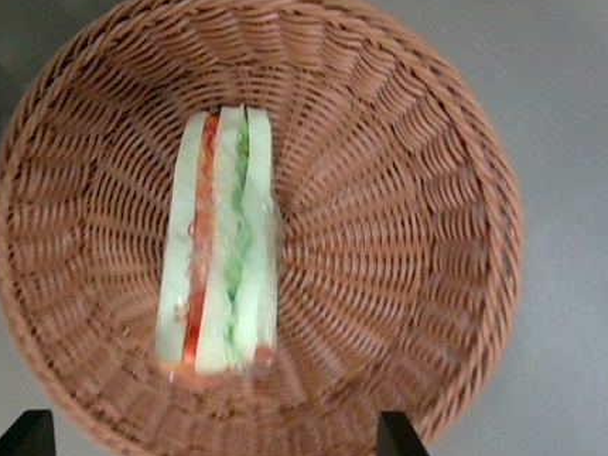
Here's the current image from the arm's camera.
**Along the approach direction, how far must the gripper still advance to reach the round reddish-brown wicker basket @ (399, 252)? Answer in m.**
Approx. 0.170 m.

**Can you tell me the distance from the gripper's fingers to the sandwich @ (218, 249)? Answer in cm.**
I'd put it at 13.4 cm.

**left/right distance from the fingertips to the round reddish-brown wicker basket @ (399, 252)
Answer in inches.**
My estimate is 3.8 in to the right.

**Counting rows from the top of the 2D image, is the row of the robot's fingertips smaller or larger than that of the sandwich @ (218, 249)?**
The row number is larger for the robot's fingertips.

